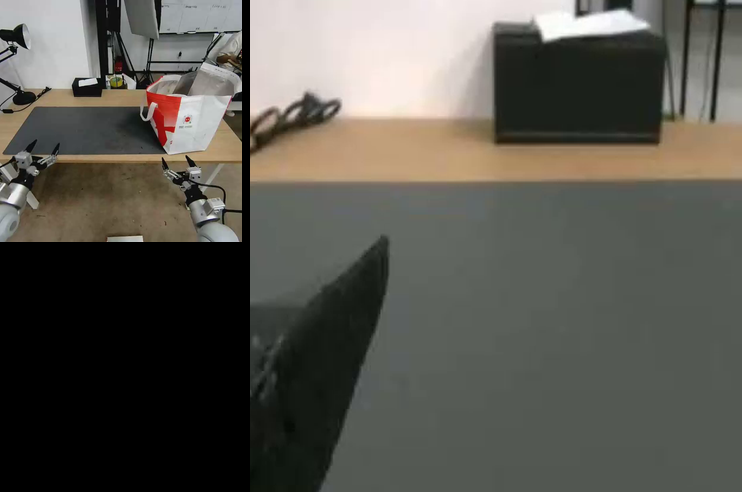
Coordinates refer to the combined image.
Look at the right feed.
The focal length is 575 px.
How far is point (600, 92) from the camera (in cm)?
65.1
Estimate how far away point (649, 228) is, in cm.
46.6
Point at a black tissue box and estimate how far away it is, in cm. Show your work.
Position in the image: (577, 81)
Edge pixels: (492, 77), (664, 77)
Size in the image = 664 - 492 = 172 px
True size ~ 19.6 cm
Depth = focal length * true size / size in the image = 575 * 19.6 / 172 = 65.5 cm
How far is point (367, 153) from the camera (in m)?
0.60
